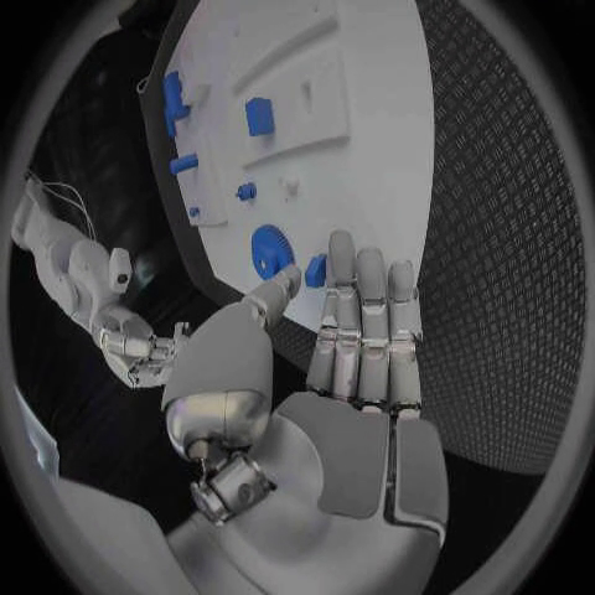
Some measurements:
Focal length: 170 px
### From this vantage point, how far off is the spot at pixel x=208, y=156?
Options: 0.17m | 0.08m
0.17m

### What's the z-distance of the spot at pixel x=431, y=222 from the camera?
Options: 0.06m | 0.12m | 0.18m | 0.08m
0.08m

### Tell me which of the spot at pixel x=415, y=222 and the spot at pixel x=255, y=260 is more distant from the lens.
Options: the spot at pixel x=415, y=222 | the spot at pixel x=255, y=260
the spot at pixel x=255, y=260

### Could you estimate how far the spot at pixel x=282, y=336 is from the camera?
Options: 0.29m | 0.17m
0.29m

